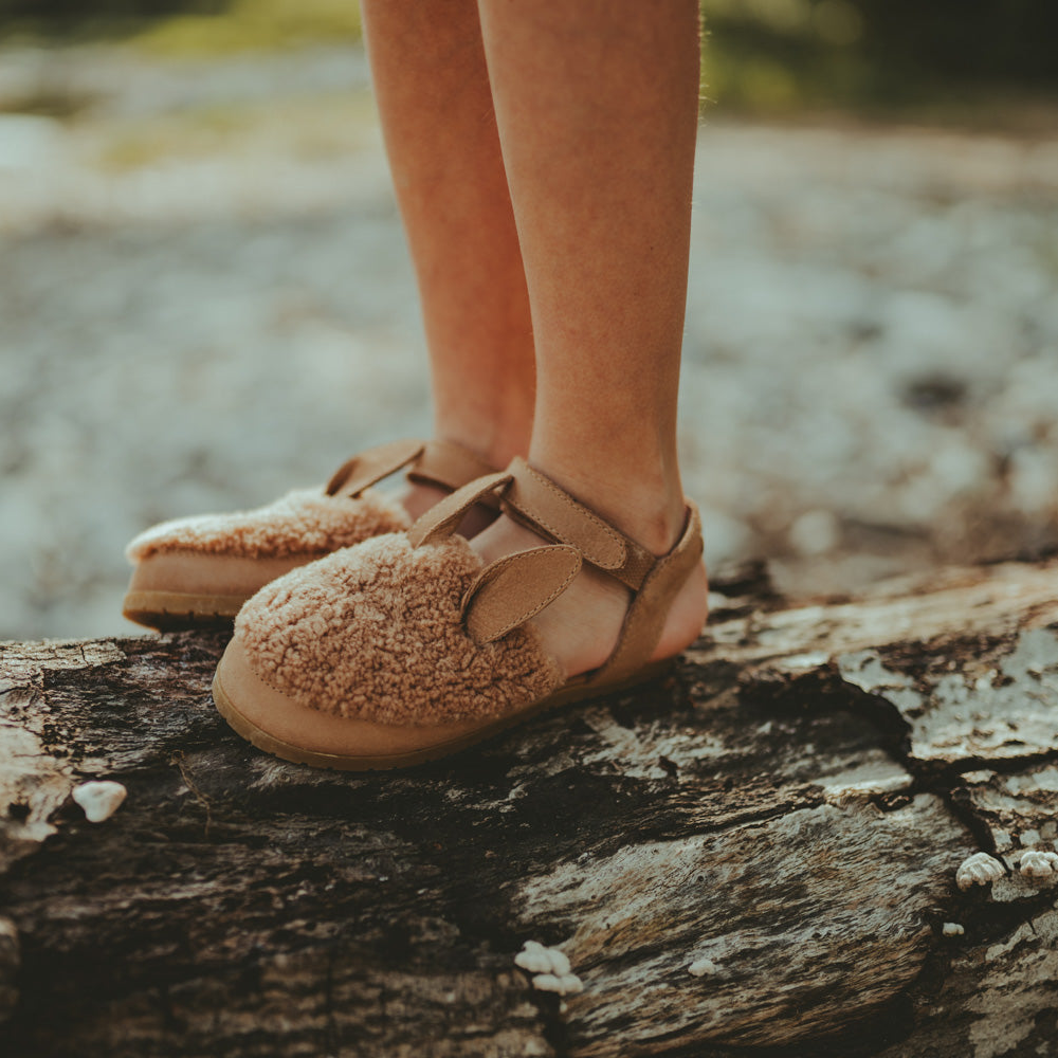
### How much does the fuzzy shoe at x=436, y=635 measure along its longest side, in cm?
~17.5 centimetres

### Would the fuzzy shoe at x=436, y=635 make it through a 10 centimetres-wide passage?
yes

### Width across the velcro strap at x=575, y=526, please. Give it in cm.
~1.5 centimetres

